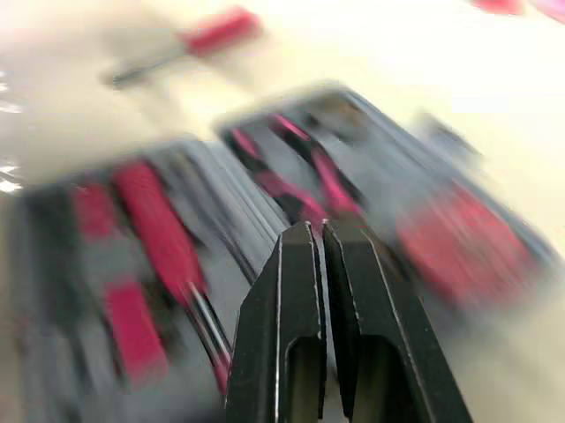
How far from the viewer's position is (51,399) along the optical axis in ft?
0.448

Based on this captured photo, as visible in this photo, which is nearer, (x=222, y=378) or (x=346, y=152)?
(x=222, y=378)

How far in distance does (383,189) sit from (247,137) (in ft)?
0.316

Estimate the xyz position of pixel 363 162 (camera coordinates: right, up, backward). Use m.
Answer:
(0.053, 0.032, -0.222)

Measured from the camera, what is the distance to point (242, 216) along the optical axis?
19.3 cm

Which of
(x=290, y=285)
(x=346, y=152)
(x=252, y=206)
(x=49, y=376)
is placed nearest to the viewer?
(x=290, y=285)

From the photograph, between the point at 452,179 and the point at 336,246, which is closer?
the point at 336,246

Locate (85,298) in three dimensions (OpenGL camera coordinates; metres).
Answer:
(-0.095, -0.042, -0.166)

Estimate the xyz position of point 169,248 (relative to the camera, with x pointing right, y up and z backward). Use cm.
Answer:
(-5.7, -1.8, -17.7)

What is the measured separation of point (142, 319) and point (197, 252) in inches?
1.61

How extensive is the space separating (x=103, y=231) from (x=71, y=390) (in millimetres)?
80

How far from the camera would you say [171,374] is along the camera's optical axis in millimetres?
142

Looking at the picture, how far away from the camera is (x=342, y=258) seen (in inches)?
2.77

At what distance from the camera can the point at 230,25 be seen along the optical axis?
34.1cm

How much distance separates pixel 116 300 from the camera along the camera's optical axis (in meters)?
0.161

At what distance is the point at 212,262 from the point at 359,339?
0.131 meters

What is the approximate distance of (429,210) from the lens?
0.645 feet

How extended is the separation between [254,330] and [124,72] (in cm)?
33.2

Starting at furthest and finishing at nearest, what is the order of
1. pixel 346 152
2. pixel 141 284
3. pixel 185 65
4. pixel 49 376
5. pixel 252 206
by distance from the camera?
pixel 185 65 > pixel 346 152 > pixel 252 206 > pixel 141 284 > pixel 49 376

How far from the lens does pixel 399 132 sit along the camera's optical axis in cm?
23.5

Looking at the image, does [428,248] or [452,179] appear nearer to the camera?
[428,248]

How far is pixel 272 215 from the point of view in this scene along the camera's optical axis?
0.188 meters

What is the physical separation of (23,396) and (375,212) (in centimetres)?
18.6
